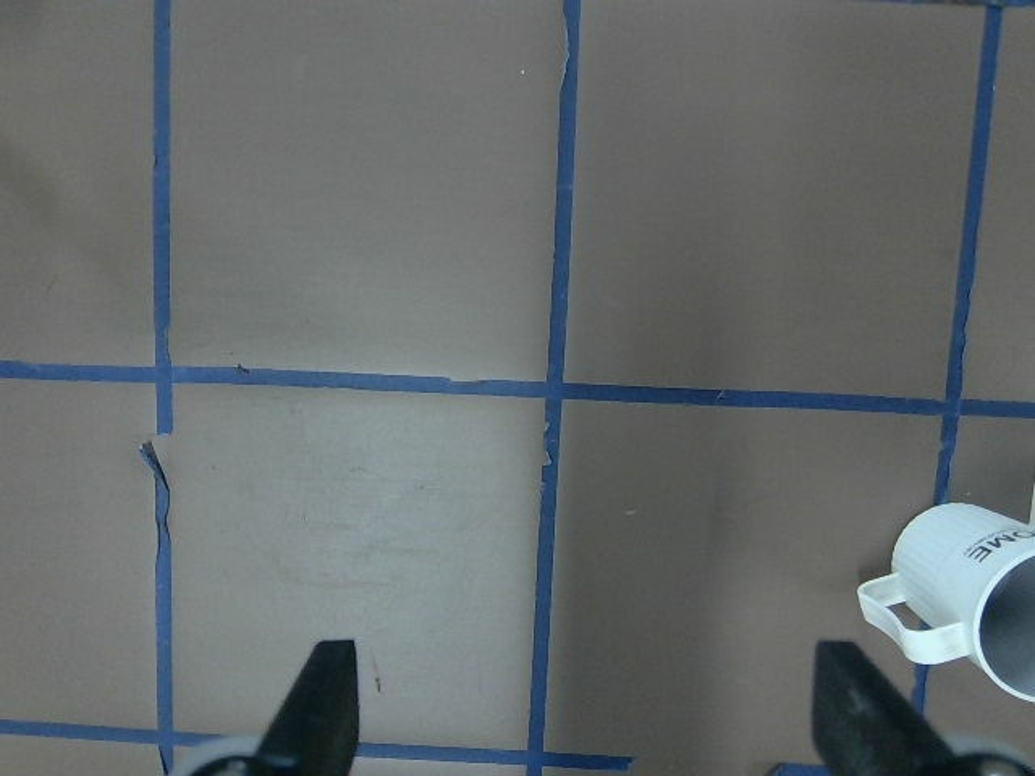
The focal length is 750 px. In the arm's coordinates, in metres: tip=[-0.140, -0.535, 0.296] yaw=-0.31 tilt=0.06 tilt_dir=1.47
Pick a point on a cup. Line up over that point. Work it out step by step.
Cup: at (961, 558)
Where the gripper would land: (552, 456)
Gap right in the picture ≈ 0.215 m
Gap up in the picture ≈ -0.050 m
Picture right, in the arm's axes = (cos(yaw), sin(yaw)) = (cos(-0.31), sin(-0.31)) = (0.952, -0.305)
Picture up, in the arm's axes = (-sin(yaw), cos(yaw)) = (0.305, 0.952)
Move = gap right × picture right + gap up × picture up = 0.215 × (0.952, -0.305) + (-0.050) × (0.305, 0.952) = (0.189, -0.113) m
Target = tip + move = (-0.140, -0.535) + (0.189, -0.113) = (0.049, -0.648) m
Length of the move = √(0.189² + (-0.113)²) = 0.220 m
Lined up already (within 0.02 m)? 0.220 ≥ 0.02, so no
